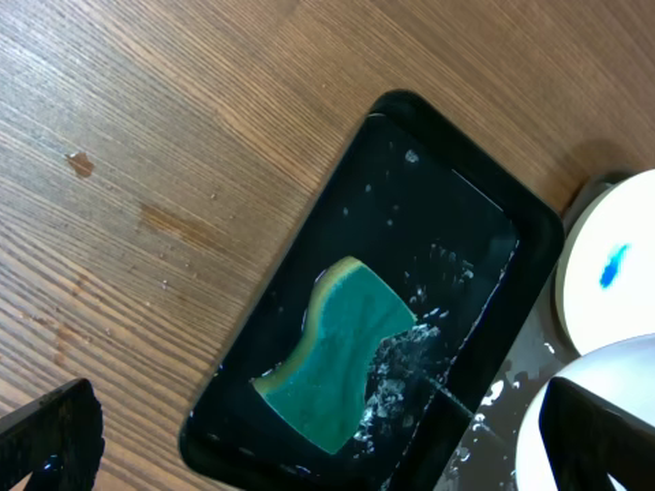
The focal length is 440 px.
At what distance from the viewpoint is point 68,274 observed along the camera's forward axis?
0.858 ft

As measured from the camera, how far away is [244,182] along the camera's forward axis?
29.1cm

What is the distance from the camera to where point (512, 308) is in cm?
36.2

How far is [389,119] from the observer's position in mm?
321

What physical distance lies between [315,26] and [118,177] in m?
0.16

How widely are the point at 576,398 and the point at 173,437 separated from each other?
27.3cm

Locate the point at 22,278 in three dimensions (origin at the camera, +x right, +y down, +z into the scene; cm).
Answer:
(-17.8, 2.0, 25.4)

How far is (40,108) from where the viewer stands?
24.9 centimetres

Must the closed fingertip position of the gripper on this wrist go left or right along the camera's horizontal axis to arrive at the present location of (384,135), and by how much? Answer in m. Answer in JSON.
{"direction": "right", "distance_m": 0.043}

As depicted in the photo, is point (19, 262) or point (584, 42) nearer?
point (19, 262)

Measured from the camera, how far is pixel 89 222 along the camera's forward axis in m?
0.26

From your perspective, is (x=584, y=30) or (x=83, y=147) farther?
(x=584, y=30)

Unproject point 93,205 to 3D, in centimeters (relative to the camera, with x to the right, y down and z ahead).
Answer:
(-14.0, -2.4, 26.3)

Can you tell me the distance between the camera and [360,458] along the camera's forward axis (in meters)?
0.34

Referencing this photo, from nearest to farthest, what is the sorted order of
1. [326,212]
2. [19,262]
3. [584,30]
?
[19,262] < [326,212] < [584,30]

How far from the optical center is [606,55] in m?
0.38

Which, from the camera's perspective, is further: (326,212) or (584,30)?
(584,30)

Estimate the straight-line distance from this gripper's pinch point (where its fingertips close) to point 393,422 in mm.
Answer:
275

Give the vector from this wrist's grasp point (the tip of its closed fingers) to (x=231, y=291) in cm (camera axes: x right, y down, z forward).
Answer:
(-6.2, -0.3, 19.9)

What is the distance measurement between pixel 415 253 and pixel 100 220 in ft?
0.71

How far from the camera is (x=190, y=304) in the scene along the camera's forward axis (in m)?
0.29

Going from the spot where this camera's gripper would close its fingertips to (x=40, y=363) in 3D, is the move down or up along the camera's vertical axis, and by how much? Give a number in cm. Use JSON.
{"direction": "down", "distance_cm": 3.7}

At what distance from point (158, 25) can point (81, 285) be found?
0.17m

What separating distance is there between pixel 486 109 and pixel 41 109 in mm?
306

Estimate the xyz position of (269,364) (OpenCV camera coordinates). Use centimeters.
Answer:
(-4.0, 8.3, 30.7)

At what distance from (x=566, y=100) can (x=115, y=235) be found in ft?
1.20

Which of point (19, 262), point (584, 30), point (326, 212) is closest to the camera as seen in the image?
point (19, 262)
